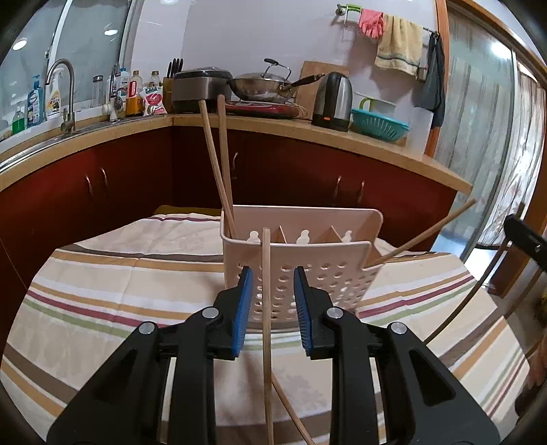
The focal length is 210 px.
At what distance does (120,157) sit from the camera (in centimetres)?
55.5

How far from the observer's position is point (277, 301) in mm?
211

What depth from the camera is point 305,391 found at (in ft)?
0.576

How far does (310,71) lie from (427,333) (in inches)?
47.67

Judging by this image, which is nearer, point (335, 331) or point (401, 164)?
point (335, 331)

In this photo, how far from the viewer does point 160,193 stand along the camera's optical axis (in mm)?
807

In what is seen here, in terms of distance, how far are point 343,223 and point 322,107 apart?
0.601m

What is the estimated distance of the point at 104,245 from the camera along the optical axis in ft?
1.086

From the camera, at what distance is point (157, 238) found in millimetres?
382

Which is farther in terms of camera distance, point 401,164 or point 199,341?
point 401,164

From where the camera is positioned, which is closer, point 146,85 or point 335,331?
point 335,331

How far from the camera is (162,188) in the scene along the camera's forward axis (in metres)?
0.808

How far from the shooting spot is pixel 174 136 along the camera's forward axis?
0.763 m

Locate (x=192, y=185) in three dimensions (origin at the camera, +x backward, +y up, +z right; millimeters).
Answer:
(-848, 152, -348)

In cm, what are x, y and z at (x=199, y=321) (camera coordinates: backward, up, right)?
(-7.1, -3.9, -2.9)

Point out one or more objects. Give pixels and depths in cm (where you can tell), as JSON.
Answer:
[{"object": "loose upright chopstick", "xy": [266, 308], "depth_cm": 13.9}, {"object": "glass door", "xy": [485, 137]}, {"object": "cream perforated utensil holder", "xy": [308, 274]}, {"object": "striped tablecloth", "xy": [103, 291], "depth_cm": 23.3}]

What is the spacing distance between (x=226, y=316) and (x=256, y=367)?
6.90 inches

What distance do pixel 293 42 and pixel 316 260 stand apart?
127.0 cm
